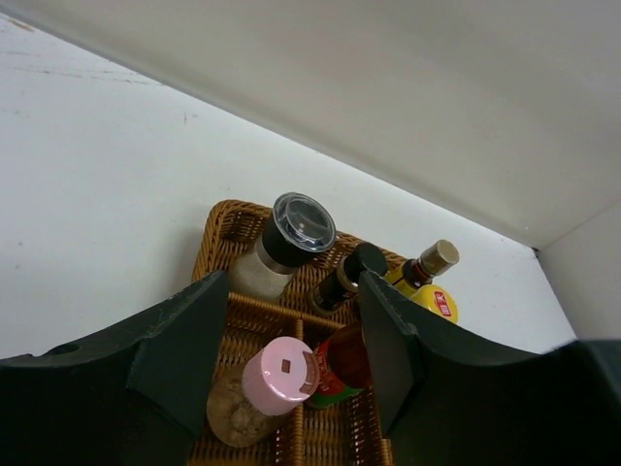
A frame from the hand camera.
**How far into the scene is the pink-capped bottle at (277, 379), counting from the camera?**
About 0.254 meters.

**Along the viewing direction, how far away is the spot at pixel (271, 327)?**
About 0.374 meters.

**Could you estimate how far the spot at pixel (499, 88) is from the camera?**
About 0.610 meters.

